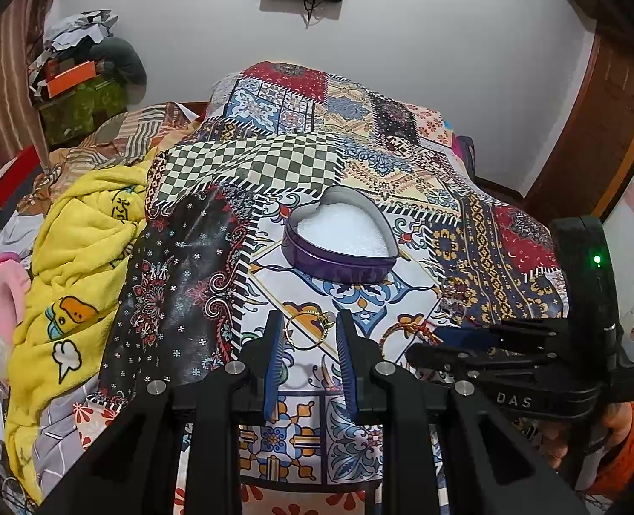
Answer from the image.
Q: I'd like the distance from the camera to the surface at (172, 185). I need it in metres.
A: About 0.295m from the camera.
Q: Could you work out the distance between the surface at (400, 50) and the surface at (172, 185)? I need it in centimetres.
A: I get 145.1cm.
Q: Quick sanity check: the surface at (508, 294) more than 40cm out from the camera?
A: No
